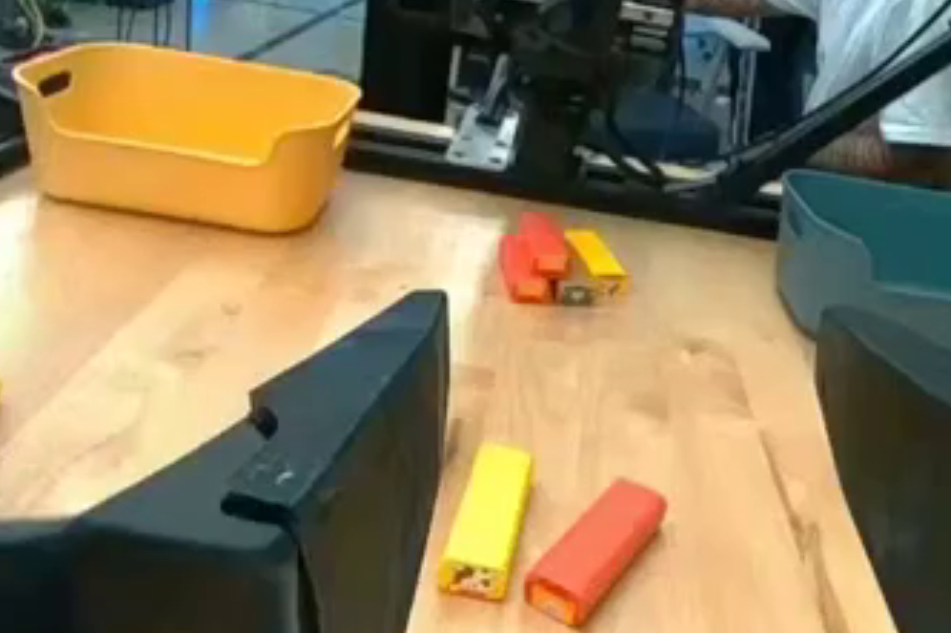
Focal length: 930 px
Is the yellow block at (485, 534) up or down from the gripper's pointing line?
down
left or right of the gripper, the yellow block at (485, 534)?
left
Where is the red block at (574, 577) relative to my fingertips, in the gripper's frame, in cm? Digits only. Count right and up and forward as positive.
[-1.0, -19.4, 17.3]
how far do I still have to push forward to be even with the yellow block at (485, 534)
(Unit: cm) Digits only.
19.0
